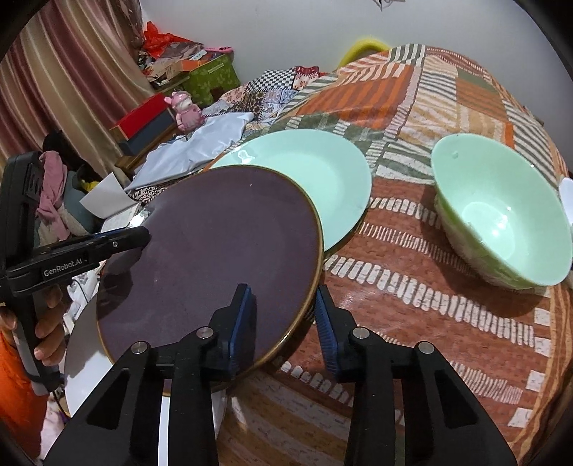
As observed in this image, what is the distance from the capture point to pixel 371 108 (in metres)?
0.26

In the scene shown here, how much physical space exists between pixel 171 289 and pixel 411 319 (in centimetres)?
16.9

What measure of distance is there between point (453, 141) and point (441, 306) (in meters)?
0.13

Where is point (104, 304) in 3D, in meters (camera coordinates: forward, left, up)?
(0.137, 0.148, -0.055)

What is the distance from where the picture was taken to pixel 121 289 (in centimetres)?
15.1

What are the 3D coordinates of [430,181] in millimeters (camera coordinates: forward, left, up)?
(166, -140, 52)

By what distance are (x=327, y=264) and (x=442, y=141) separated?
0.14 metres

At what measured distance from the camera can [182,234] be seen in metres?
0.18

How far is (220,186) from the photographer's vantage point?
0.19 metres

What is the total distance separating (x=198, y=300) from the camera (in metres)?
0.14

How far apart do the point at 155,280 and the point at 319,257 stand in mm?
135

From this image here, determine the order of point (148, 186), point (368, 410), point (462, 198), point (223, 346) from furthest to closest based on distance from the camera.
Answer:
point (148, 186), point (462, 198), point (223, 346), point (368, 410)

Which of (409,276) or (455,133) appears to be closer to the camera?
(409,276)

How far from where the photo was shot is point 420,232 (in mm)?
139

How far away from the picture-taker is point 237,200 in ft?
0.59

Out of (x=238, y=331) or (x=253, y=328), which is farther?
(x=253, y=328)

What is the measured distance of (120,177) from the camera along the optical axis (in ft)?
3.87

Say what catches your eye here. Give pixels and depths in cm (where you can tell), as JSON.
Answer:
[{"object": "mint green bowl", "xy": [501, 215]}, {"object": "mint green plate", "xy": [312, 169], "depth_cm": 22.0}, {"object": "pink figurine", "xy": [186, 111], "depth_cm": 77.4}, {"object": "white plate", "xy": [86, 358]}, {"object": "dark purple plate", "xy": [215, 251], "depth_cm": 16.4}, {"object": "orange patchwork cloth", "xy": [412, 287], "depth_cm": 11.6}]
